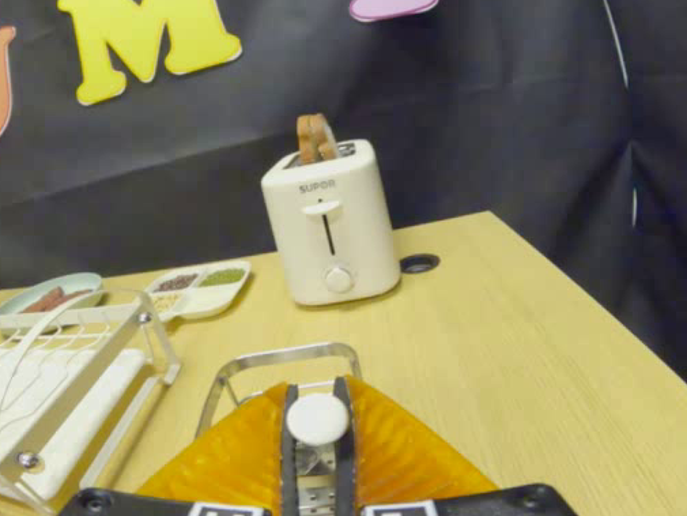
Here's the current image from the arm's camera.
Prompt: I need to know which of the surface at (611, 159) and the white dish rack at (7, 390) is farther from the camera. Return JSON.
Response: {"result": "surface at (611, 159)"}

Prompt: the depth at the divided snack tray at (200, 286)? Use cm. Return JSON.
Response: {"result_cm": 57.4}

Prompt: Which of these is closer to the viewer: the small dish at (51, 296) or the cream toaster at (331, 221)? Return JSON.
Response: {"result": "cream toaster"}

